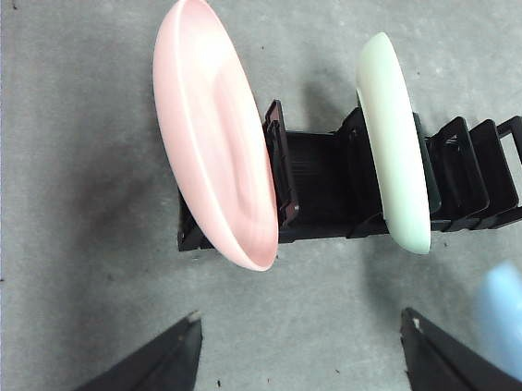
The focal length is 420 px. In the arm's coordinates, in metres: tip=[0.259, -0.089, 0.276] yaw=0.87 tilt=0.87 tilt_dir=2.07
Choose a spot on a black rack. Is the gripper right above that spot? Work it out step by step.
Black rack: at (327, 191)
Spot straight below the gripper: (181, 383)
Gap right in the picture ≈ 0.124 m
Gap up in the picture ≈ 0.188 m
Picture right, in the arm's axes = (cos(yaw), sin(yaw)) = (cos(0.87), sin(0.87)) = (0.645, 0.764)
Picture up, in the arm's axes = (-sin(yaw), cos(yaw)) = (-0.764, 0.645)
Move = gap right · picture right + gap up · picture up = 0.124 · (0.645, 0.764) + 0.188 · (-0.764, 0.645) = (-0.064, 0.216) m
Goal = tip + move = (0.259, -0.089) + (-0.064, 0.216) = (0.195, 0.127) m
Distance to move = √((-0.064)² + 0.216²) = 0.225 m
Lined up (within 0.02 m)? 0.225 ≥ 0.02, so no
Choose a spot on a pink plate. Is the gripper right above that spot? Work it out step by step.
Pink plate: at (206, 108)
Spot straight below the gripper: (181, 383)
Gap right in the picture ≈ -0.017 m, ignoring height (the point only appears right of the landing spot because of the viewpoint)
Gap up in the picture ≈ 0.194 m
Picture right, in the arm's axes = (cos(yaw), sin(yaw)) = (cos(0.87), sin(0.87)) = (0.645, 0.764)
Picture up, in the arm's axes = (-sin(yaw), cos(yaw)) = (-0.764, 0.645)
Move = gap right · picture right + gap up · picture up = -0.017 · (0.645, 0.764) + 0.194 · (-0.764, 0.645) = (-0.159, 0.112) m
Goal = tip + move = (0.259, -0.089) + (-0.159, 0.112) = (0.100, 0.023) m
Distance to move = √((-0.159)² + 0.112²) = 0.194 m
Lined up (within 0.02 m)? 0.194 ≥ 0.02, so no
